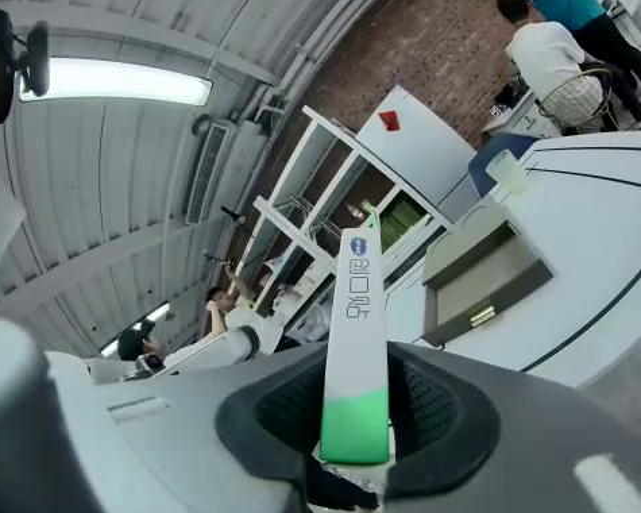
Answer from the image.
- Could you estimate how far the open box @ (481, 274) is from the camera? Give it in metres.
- The camera sees the open box @ (481, 274) at a depth of 0.33 m.
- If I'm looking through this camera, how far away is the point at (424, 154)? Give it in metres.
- The point at (424, 154) appears at a camera distance of 1.28 m.
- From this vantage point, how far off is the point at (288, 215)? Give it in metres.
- The point at (288, 215) lies at roughly 2.60 m from the camera.
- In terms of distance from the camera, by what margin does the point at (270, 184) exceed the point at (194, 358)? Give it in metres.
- Taking the point at (194, 358) as the reference, the point at (270, 184) is farther away by 2.50 m.
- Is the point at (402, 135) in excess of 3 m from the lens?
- no
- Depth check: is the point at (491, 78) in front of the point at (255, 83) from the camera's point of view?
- yes
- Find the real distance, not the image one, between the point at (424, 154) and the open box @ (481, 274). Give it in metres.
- Measured in 3D, the distance from the point at (424, 154) to the open box @ (481, 274) is 1.32 m.
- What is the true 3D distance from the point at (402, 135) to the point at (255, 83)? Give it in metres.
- Between the point at (402, 135) and the point at (255, 83), the distance is 1.77 m.
